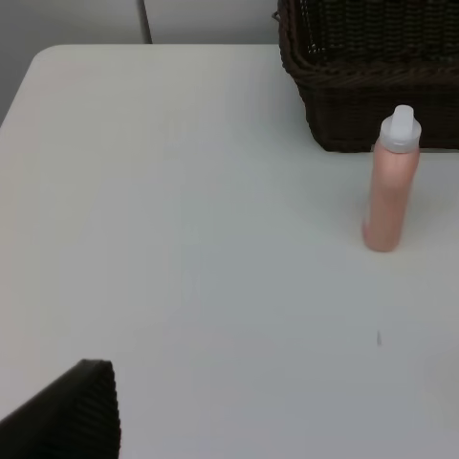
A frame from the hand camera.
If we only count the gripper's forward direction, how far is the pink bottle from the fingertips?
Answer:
~286mm.
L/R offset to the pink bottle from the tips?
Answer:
70mm right.
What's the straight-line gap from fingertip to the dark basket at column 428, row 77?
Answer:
~383mm.
